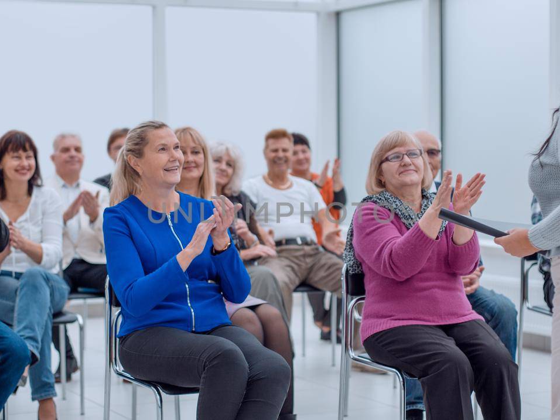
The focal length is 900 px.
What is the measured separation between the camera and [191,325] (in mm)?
2623

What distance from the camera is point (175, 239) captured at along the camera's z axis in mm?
2678

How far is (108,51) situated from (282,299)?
113 inches

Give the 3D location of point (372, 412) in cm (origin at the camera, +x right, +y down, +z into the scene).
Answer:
(38, 83, 368)

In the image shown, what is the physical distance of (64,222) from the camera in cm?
424

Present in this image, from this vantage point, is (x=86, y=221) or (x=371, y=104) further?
(x=371, y=104)

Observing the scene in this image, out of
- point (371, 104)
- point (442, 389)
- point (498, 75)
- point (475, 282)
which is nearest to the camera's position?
point (442, 389)

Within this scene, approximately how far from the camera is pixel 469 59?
5.56m

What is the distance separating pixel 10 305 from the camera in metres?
3.58

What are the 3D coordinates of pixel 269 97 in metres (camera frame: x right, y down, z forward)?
(-0.08, -0.83, 6.66)

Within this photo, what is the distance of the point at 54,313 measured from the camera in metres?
3.74

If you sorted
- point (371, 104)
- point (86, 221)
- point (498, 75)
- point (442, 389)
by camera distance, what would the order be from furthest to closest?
1. point (371, 104)
2. point (498, 75)
3. point (86, 221)
4. point (442, 389)

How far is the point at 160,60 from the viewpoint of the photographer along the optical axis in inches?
244

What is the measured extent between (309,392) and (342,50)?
3324mm

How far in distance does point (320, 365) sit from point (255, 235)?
0.82 meters

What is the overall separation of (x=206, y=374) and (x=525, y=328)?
10.2ft

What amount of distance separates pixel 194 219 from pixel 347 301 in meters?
0.62

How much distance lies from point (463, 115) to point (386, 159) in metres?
2.88

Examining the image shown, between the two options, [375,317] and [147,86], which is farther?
[147,86]

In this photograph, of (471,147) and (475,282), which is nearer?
(475,282)

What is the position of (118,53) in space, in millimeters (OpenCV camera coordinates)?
(-1105, -1067, 6145)

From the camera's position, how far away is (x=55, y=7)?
5942 millimetres

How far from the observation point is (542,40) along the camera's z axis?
5.01 metres
